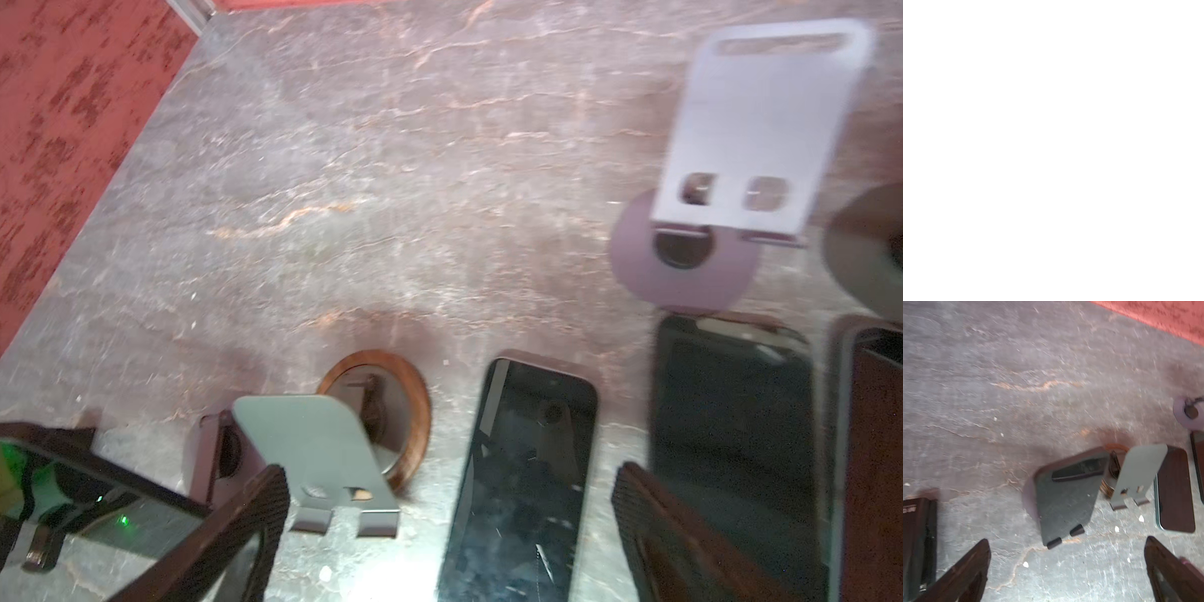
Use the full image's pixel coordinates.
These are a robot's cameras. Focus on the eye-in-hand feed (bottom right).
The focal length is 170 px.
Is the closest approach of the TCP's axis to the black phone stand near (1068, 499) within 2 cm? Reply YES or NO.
NO

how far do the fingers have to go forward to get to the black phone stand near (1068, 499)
Roughly 7.1 cm

